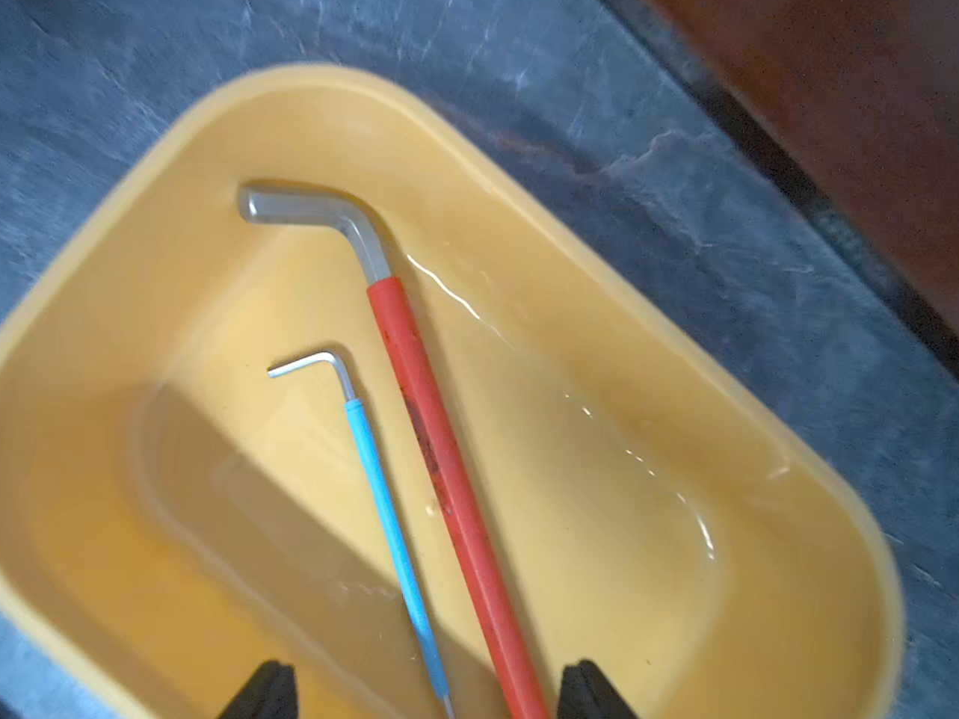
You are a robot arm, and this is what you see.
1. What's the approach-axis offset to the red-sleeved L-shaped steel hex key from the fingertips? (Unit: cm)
10.7
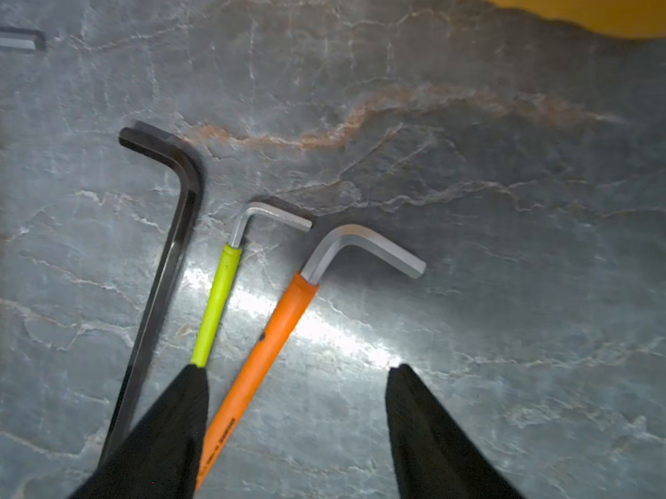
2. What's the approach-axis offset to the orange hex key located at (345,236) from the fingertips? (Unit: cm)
5.1
